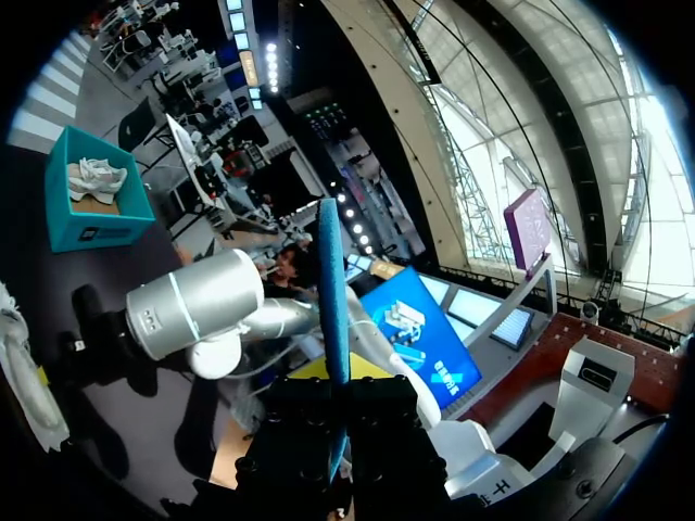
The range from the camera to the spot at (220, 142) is 491cm.
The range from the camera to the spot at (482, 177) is 468cm.
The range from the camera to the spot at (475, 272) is 496cm.
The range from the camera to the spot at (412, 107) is 479cm.
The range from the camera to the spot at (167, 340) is 20cm.
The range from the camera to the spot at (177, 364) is 50cm.
